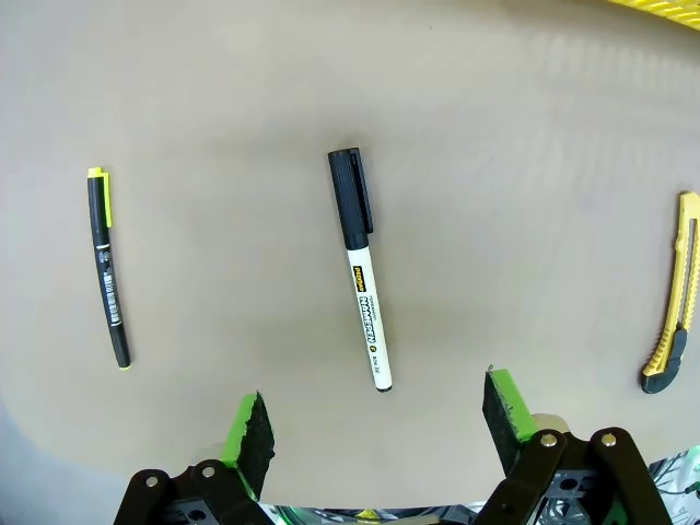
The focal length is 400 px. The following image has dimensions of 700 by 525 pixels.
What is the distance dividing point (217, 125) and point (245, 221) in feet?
0.180

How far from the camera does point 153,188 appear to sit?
0.207m

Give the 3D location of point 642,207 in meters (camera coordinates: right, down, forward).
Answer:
(0.180, -0.035, 0.193)

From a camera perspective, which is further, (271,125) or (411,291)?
(411,291)

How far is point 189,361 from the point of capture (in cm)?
23.6

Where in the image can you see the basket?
[678,6]

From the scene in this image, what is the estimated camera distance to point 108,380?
247 mm

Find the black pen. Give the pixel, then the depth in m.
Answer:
(107, 268), 0.215 m

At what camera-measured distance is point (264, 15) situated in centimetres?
17.8

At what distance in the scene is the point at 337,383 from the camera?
23.4cm

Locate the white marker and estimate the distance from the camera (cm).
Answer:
[361, 275], 20.6 cm

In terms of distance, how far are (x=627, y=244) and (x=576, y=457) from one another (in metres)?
0.174

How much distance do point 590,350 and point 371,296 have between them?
151mm

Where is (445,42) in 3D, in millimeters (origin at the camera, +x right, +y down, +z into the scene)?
(50, -115, 178)

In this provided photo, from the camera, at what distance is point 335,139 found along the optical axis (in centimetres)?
19.5

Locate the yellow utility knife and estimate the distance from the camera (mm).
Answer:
(677, 317), 203 mm

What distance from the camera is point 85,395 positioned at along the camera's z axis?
253 millimetres

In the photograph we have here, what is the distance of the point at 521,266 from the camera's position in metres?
0.208

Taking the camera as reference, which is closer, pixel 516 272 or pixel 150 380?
pixel 516 272

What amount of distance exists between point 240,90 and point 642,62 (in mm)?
238
